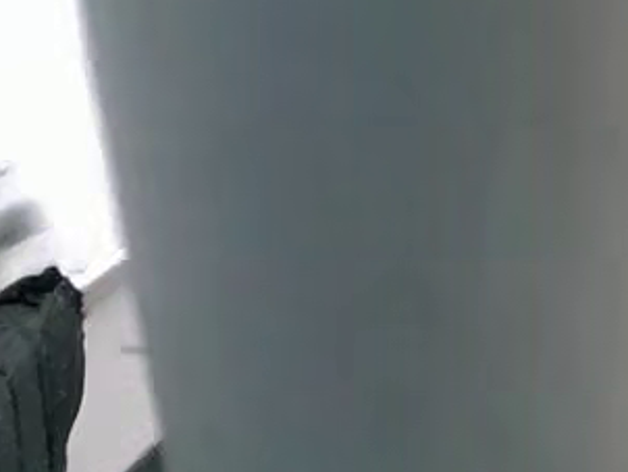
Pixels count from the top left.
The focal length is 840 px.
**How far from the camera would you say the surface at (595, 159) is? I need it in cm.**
3.7cm

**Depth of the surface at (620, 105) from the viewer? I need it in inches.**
1.4in

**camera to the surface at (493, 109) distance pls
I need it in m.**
0.036m

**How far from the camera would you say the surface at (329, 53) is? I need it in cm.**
3.5cm

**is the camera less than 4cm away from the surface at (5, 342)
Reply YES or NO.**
NO

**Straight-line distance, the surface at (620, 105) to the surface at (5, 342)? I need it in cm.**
6.3cm

